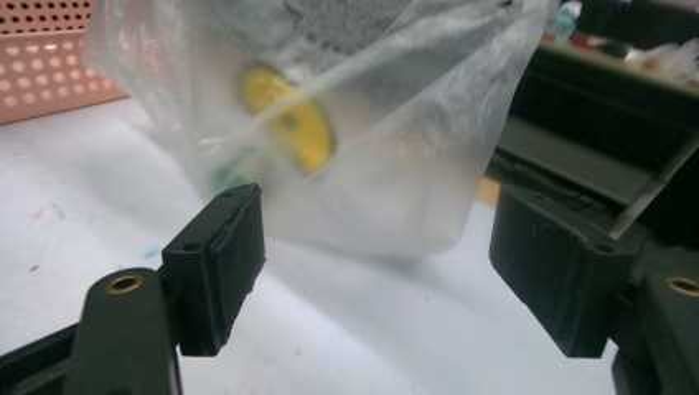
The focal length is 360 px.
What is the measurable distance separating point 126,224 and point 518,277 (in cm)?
28.4

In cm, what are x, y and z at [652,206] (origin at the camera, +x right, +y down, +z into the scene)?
(145.4, 4.5, 170.5)

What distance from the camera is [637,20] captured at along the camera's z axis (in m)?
1.219

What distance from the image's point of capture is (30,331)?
20.0cm

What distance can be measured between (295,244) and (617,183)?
62.60 inches

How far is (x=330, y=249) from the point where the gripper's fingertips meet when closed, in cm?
18.7

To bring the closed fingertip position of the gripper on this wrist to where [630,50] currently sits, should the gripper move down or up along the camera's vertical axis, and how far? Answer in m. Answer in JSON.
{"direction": "up", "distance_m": 0.458}

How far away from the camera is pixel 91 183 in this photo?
11.98 inches

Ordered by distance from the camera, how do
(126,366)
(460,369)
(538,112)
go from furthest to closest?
1. (538,112)
2. (460,369)
3. (126,366)

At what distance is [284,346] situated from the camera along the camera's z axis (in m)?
0.221

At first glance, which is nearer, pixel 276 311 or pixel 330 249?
pixel 276 311

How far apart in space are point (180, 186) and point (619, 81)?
0.999 m

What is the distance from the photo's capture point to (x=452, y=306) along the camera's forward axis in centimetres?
27.1

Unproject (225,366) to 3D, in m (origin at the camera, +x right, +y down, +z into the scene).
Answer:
(-0.071, 0.098, 0.205)

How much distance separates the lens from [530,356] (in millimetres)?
248

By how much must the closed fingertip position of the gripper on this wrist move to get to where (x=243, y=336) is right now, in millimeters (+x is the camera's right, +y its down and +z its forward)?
(-74, 80, 109)

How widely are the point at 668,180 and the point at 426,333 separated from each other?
1.498 metres

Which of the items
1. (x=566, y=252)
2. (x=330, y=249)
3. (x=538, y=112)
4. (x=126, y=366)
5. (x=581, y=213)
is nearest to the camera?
(x=126, y=366)

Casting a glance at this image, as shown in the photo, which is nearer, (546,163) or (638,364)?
(638,364)

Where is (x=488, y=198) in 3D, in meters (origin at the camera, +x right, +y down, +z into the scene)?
(0.165, 0.001, 0.422)

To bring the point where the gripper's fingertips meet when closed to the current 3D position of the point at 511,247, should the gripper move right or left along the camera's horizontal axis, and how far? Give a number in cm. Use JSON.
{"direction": "right", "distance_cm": 3.3}

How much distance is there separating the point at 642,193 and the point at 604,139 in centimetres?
24.9

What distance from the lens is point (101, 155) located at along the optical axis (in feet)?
1.108

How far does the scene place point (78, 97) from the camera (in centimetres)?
38.8

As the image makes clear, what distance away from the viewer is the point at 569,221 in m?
0.077

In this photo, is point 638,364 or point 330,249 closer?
point 638,364

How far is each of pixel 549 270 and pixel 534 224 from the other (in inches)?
0.43
